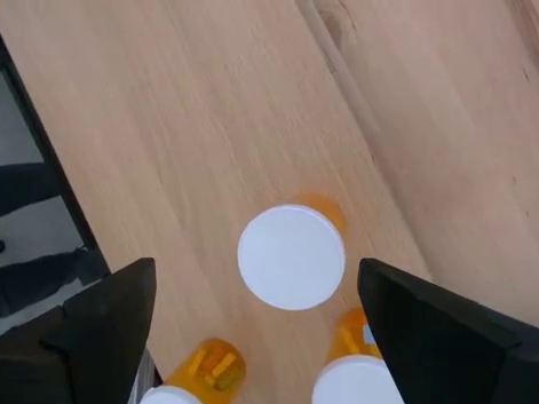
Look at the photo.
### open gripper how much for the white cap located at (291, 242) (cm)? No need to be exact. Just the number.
4

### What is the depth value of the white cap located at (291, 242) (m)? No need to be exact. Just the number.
0.15

